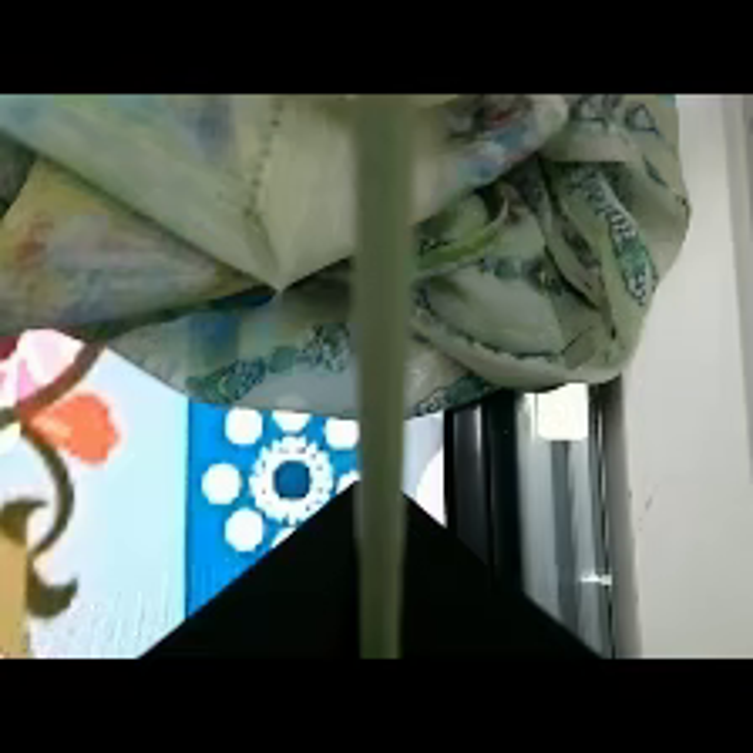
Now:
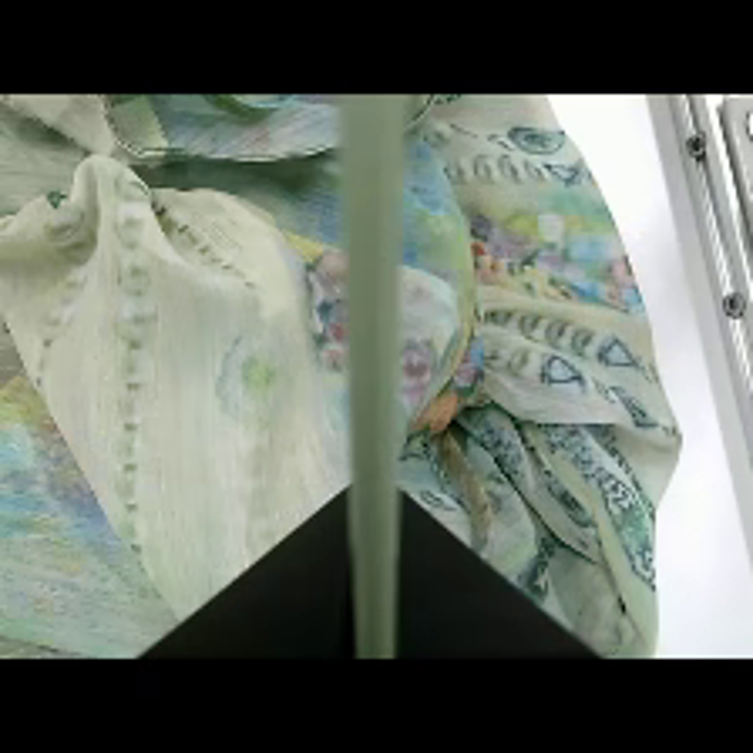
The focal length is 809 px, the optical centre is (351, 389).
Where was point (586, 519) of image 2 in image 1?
[592, 259]
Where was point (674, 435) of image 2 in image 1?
[683, 205]
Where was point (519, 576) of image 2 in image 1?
[522, 264]
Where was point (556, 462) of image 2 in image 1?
[572, 203]
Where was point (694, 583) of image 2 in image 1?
[686, 355]
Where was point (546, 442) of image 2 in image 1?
[567, 185]
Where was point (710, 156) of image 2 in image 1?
out of view
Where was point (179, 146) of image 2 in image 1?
out of view
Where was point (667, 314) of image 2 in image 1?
[698, 120]
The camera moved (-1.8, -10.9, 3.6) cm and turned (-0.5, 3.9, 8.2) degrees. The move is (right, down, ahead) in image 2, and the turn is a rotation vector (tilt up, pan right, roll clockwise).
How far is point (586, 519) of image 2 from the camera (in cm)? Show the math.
Same point in image 1: (592, 259)
Lens distortion: small
With the camera's turn undone = (592, 259) rotated by (0.5, -3.9, -8.2) degrees = (513, 225)
Disparity in y = 225 - 519 = -294 px
Pixels from centre = 225 - 389 = -164 px
Depth = (focal length × move down - pixels from centre × move ahead) / disparity = (809 × (-10.9) - (-164) × 3.6) / (-294) = (-8818.1 - (-590.4)) / (-294) = -8227.7 / (-294) = 28.0 cm
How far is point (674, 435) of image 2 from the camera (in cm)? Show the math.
Same point in image 1: (683, 205)
Lens distortion: small
With the camera's turn undone = (683, 205) rotated by (0.5, -3.9, -8.2) degrees = (592, 161)
Disparity in y = 161 - 435 = -274 px
Pixels from centre = 161 - 389 = -228 px
Depth = (focal length × move down - pixels from centre × move ahead) / disparity = (809 × (-10.9) - (-228) × 3.6) / (-274) = (-8818.1 - (-820.8)) / (-274) = -7997.3 / (-274) = 29.2 cm
